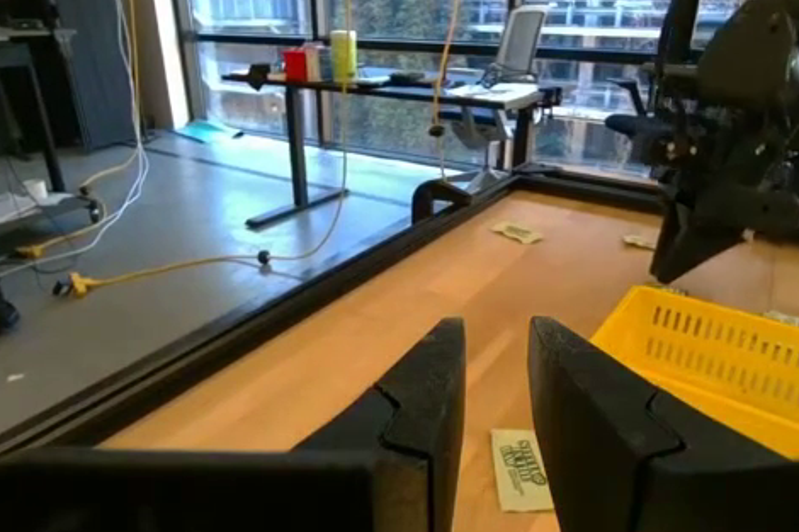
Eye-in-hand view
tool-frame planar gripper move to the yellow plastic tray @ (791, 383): 225 mm right, 153 mm down
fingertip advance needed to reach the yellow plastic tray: 209 mm
